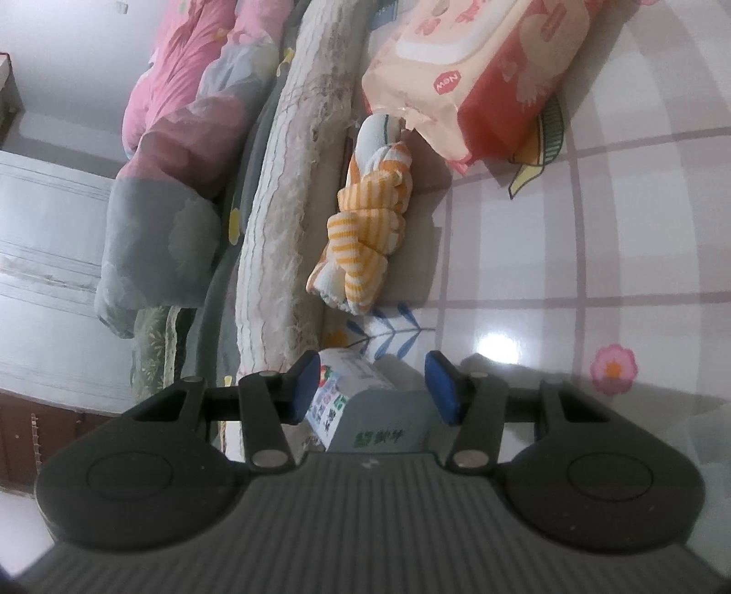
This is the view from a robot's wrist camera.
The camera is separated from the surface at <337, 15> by 28.7 centimetres.
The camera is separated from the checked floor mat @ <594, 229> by 12.7 centimetres.
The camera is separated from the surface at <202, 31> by 75.9 centimetres.
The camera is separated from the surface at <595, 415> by 6.5 centimetres.
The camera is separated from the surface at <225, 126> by 38.2 centimetres.
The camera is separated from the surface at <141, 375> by 47.0 centimetres.
